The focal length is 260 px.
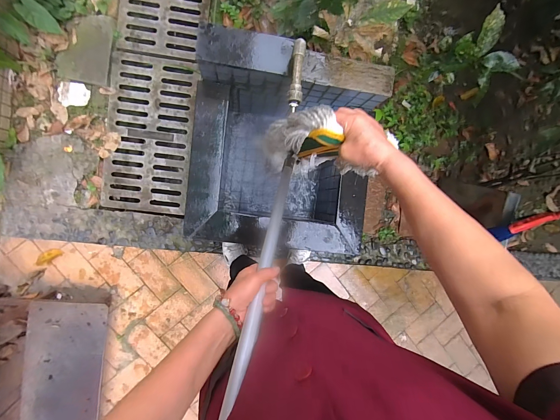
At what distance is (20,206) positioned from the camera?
1113 millimetres

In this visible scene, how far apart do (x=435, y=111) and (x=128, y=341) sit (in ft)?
5.963

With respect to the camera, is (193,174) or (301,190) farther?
(301,190)

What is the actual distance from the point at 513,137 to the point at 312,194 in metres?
1.155

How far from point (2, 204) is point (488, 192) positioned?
2024 millimetres

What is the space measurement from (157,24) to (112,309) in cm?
125.0

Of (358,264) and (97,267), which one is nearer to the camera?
(97,267)

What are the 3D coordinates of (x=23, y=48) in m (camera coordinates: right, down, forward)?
(-1.010, -0.636, 1.042)

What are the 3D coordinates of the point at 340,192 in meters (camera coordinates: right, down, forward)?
(0.223, -0.064, 0.978)

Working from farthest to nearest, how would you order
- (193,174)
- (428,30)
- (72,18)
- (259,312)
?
(428,30), (72,18), (193,174), (259,312)

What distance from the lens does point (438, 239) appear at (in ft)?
1.054

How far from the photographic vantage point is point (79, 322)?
999 millimetres

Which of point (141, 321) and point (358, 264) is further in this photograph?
point (358, 264)

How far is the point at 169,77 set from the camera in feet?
3.819

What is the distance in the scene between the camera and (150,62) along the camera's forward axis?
115.2cm

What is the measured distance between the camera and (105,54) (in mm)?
1129

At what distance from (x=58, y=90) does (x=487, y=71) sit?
1622 millimetres

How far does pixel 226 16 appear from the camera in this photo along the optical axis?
1.140 metres

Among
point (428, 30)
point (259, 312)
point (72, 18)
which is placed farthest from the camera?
point (428, 30)

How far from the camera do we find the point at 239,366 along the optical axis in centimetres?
32.8

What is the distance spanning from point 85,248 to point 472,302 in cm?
134.2

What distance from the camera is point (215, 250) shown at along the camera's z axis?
1221 mm

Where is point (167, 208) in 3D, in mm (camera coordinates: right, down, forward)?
(-508, -7, 1189)
